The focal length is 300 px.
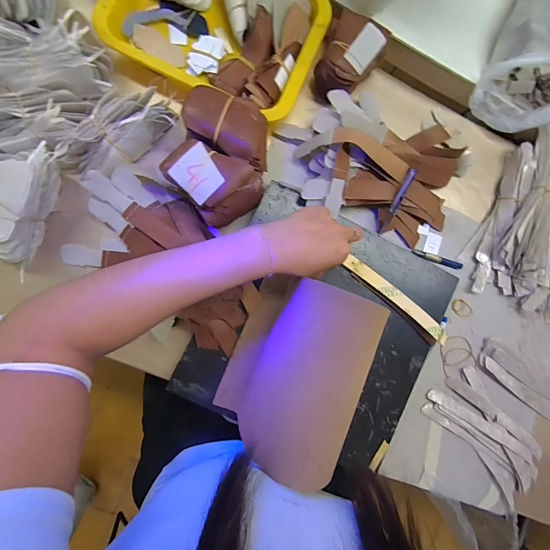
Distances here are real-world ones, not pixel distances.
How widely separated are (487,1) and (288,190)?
15.76 inches

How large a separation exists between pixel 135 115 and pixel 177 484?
1.248ft

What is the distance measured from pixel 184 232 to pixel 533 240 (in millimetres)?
481

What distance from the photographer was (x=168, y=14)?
0.407 metres

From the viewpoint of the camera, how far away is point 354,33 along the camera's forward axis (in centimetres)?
37.2

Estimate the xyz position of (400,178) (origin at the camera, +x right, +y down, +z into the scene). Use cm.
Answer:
(17.2, -13.2, 40.4)

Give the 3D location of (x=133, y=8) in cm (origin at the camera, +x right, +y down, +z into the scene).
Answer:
(-18.1, -34.3, 40.3)

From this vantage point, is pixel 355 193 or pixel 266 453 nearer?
pixel 266 453

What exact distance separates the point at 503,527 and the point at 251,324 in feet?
1.911

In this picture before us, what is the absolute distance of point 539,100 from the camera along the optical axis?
0.415m

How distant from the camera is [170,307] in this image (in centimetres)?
27.5

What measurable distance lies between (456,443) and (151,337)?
46.0 centimetres

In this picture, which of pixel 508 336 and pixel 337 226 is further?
pixel 508 336

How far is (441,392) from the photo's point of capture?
432 millimetres

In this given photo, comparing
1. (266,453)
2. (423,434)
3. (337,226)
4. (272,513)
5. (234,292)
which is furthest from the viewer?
(423,434)

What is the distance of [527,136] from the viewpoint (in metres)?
0.443

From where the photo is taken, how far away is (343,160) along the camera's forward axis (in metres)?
0.375

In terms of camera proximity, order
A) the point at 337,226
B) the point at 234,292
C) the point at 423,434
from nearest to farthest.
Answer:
1. the point at 337,226
2. the point at 234,292
3. the point at 423,434

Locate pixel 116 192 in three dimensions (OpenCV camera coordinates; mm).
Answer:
(-190, -100, 380)

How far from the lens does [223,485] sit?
23.6 cm

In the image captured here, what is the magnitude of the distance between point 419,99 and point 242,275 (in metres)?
0.401

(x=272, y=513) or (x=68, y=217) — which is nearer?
(x=272, y=513)

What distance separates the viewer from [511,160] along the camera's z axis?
44.3 centimetres
